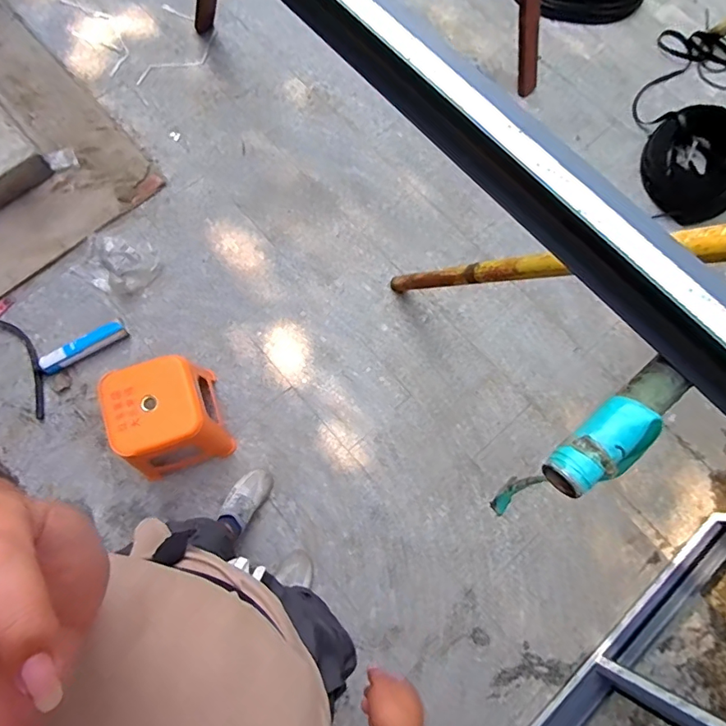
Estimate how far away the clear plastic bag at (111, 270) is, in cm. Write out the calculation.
Endpoints: (87, 240), (154, 280)
Actual span ≈ 28.1 cm
Span in the image = √((154 - 87)² + (280 - 240)²) = 78 px
Focal length ≈ 480 px
Distance = focal length · actual span / span in the image = 480 · 28.1 / 78 = 172.9 cm
